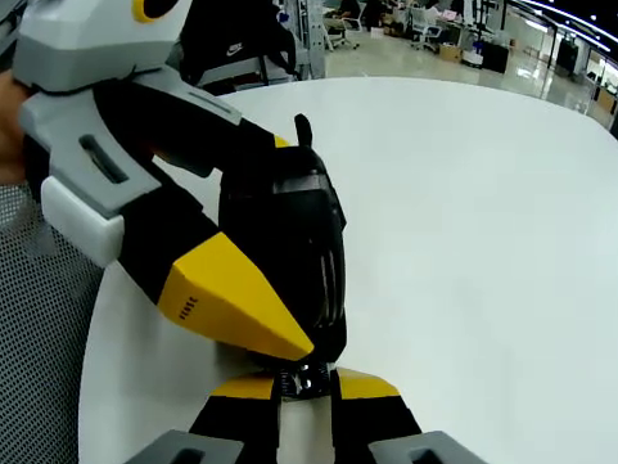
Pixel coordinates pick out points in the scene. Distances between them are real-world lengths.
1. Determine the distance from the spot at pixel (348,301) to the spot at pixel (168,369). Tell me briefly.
Somewhere around 11 centimetres.
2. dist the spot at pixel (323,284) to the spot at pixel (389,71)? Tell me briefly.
Straight line: 323 centimetres.
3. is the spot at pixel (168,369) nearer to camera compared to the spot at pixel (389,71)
Yes.
